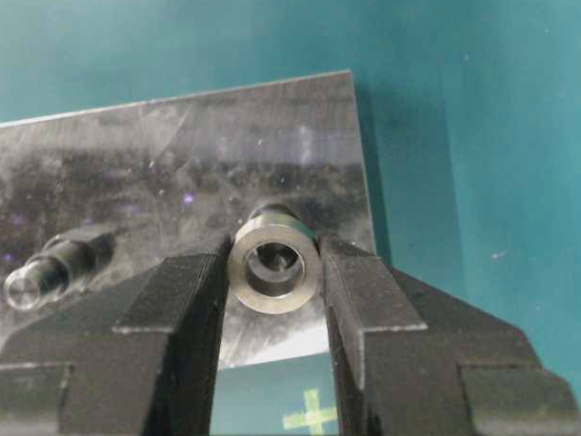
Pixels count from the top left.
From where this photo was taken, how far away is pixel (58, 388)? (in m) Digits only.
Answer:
0.078
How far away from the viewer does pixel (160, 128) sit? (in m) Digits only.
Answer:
0.212
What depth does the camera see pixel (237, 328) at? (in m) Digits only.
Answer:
0.221
